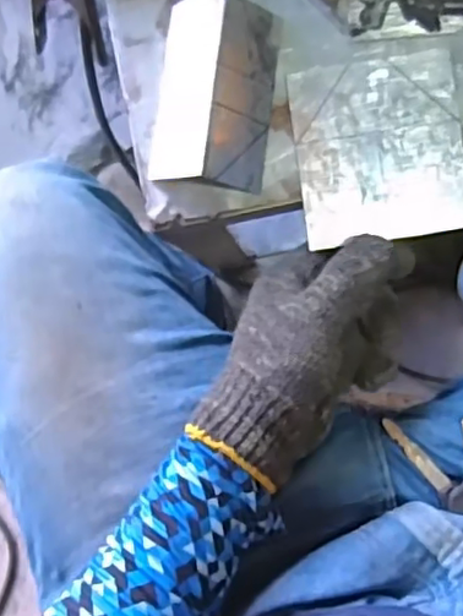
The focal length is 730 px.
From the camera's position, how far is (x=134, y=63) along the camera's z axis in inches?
16.68

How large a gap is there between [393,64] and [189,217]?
143 millimetres

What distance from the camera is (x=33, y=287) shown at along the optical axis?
1.448 feet

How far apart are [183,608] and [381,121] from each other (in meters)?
0.281

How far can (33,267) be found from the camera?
1.454 feet

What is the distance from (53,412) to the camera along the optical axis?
429mm

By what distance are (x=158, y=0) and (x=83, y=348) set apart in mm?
206

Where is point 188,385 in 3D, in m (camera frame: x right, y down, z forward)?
(-0.027, 0.047, 0.443)

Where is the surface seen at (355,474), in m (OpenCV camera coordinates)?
(0.073, 0.099, 0.431)

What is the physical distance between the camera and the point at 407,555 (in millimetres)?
401

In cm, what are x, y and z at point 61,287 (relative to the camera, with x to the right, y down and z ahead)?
(-10.3, -1.2, 44.1)

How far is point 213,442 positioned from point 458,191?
194 mm

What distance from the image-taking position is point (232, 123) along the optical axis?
397mm

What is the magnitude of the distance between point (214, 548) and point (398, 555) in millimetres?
104

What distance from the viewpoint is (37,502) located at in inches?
17.04

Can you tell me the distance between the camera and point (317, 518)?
1.415 ft

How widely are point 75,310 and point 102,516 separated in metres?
0.123

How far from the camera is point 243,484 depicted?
379mm
